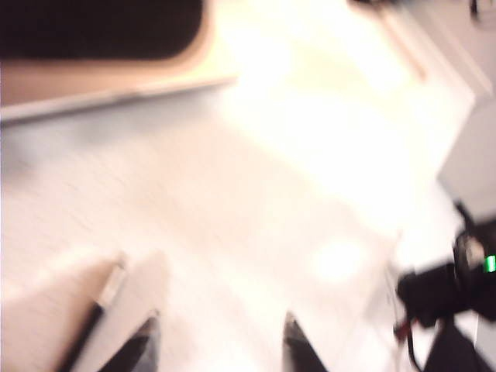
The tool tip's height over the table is 7.7 centimeters.
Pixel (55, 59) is 9.3 centimeters above the table.
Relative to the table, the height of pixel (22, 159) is 0.0 centimeters.
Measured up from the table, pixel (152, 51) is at 10.3 centimeters.
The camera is 16.1 centimeters above the table.
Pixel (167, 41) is 10.6 centimeters above the table.
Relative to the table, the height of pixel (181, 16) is 11.0 centimeters.
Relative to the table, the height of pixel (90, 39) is 10.0 centimeters.
